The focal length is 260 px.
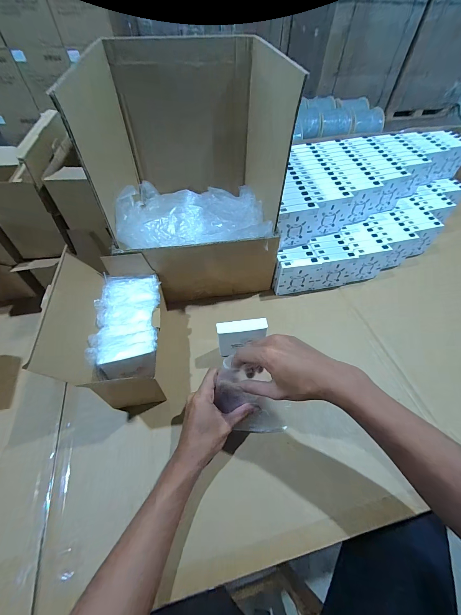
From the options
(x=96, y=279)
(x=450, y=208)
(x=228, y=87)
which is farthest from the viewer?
(x=450, y=208)

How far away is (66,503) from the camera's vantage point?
349 mm

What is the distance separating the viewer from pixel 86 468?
0.376 metres

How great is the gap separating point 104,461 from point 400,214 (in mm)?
805

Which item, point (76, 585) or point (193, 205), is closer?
point (76, 585)

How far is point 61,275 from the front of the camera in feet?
1.258

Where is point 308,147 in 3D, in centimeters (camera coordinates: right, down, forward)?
(19.8, -40.8, 65.4)

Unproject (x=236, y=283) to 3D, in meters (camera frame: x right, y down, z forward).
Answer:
(0.012, -0.054, 0.563)

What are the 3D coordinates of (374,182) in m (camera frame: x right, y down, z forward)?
(0.314, -0.271, 0.558)

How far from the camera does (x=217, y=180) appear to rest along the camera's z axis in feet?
2.209

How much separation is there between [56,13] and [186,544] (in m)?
2.811

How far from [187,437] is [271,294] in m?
0.352

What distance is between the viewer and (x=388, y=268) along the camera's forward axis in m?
0.642

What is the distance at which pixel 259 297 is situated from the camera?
584mm

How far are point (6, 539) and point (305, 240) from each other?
0.663 meters

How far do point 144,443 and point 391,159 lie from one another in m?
0.807

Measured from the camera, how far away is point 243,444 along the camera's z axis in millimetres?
396

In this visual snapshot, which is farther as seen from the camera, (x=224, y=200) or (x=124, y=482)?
(x=224, y=200)

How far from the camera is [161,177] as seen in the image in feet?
2.104

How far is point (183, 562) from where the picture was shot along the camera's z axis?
12.51 inches

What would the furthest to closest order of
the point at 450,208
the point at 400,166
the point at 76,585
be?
the point at 450,208 > the point at 400,166 > the point at 76,585

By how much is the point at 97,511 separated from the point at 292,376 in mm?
322
